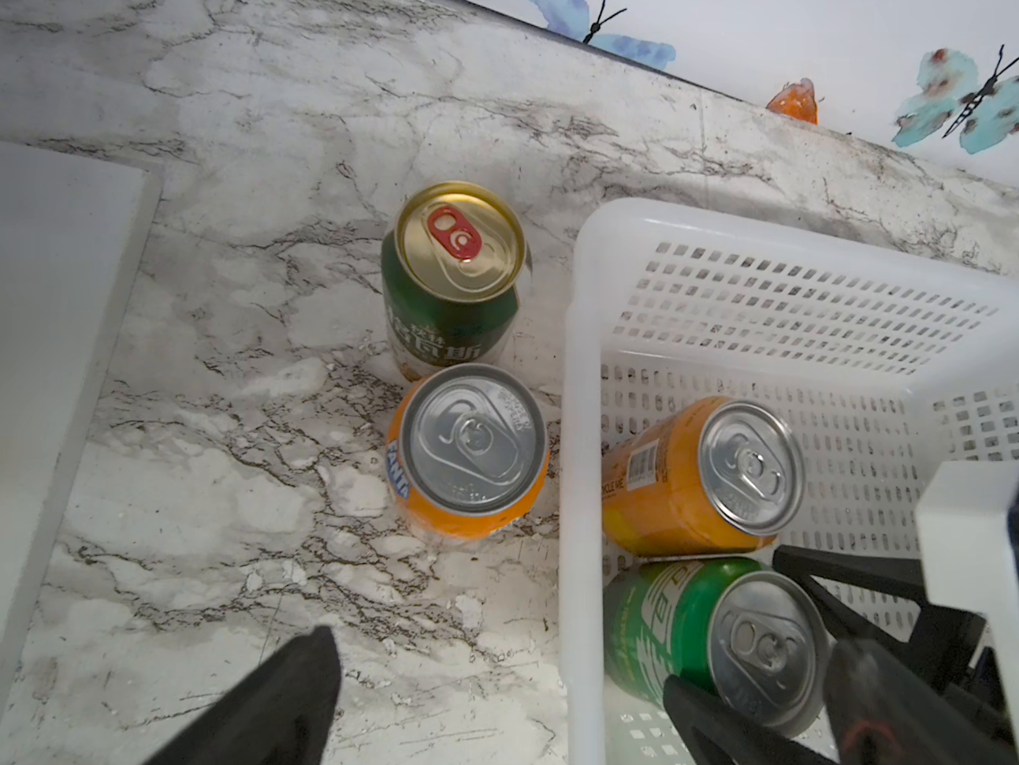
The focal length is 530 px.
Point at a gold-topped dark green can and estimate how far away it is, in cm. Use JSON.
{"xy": [455, 260], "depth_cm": 21.7}
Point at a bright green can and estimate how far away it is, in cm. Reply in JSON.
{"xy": [717, 621], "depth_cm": 19.9}
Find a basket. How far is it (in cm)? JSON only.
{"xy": [916, 362], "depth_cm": 39.2}
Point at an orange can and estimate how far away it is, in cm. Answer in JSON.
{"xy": [701, 490], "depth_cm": 21.4}
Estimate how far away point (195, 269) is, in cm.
29.2
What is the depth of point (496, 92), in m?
0.394
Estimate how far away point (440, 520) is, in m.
0.190
